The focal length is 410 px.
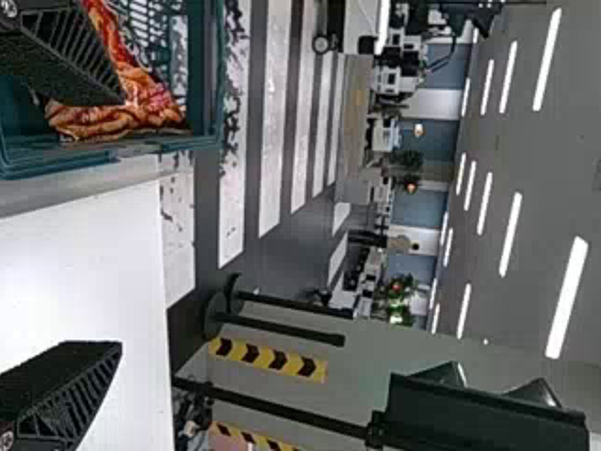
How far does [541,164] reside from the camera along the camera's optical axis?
16.987 feet

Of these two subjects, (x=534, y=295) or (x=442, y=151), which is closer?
(x=534, y=295)

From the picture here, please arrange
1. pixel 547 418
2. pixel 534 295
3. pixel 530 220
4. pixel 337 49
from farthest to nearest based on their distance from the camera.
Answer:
pixel 530 220
pixel 534 295
pixel 337 49
pixel 547 418

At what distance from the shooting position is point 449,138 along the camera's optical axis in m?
13.67

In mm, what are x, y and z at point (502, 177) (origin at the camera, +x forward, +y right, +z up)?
(7233, 3478, 833)

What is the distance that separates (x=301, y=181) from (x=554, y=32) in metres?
3.94

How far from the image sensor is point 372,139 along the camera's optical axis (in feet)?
29.66

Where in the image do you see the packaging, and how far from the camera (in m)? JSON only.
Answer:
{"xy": [151, 102], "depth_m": 0.406}

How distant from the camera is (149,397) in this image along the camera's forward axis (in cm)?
69.5

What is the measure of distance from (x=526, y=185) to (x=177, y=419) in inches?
210.01

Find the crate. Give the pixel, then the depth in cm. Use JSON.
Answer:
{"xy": [57, 162], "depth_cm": 25.9}

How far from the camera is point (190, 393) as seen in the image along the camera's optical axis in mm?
2514

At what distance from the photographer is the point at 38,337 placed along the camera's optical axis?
45.3 cm

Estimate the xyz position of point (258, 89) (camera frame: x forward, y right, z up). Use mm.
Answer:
(2928, -310, 988)

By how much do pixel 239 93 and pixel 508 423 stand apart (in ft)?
7.43

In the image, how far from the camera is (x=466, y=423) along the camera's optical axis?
5.391 ft

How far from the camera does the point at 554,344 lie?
3.99m

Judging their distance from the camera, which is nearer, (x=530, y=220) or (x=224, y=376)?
(x=224, y=376)

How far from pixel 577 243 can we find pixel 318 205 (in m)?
2.93
